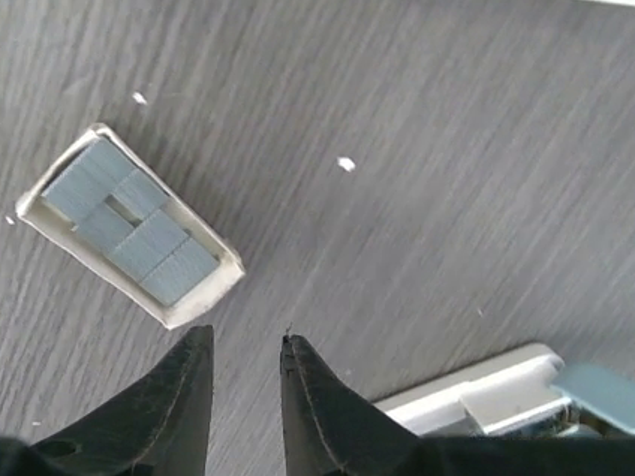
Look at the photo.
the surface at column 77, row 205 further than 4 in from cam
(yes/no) Yes
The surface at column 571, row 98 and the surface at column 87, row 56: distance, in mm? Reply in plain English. The distance from the surface at column 571, row 98 to the surface at column 87, row 56 is 142 mm.
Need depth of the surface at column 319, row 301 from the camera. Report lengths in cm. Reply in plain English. Measured from the camera, the surface at column 319, row 301 is 19.8 cm away.
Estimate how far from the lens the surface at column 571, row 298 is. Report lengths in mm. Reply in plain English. The z-distance from the camera to the surface at column 571, row 298 is 232 mm.
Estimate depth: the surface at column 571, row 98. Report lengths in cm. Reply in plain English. The range from the camera to the surface at column 571, row 98 is 18.9 cm.
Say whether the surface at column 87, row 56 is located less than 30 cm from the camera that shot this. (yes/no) Yes
